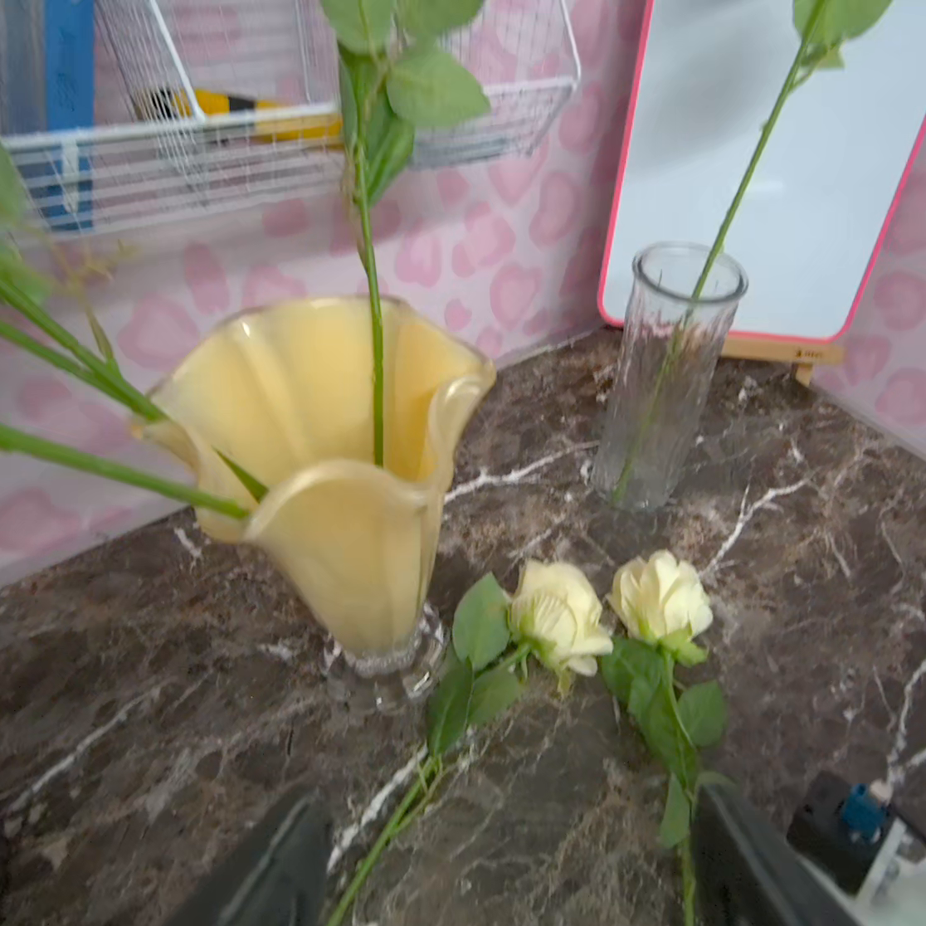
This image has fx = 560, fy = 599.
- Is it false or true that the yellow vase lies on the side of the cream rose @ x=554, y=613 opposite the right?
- True
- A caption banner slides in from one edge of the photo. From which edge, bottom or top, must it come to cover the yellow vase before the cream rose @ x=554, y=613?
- Top
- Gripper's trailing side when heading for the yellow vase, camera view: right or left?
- Right
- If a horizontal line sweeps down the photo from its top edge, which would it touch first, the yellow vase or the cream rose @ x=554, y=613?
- The yellow vase
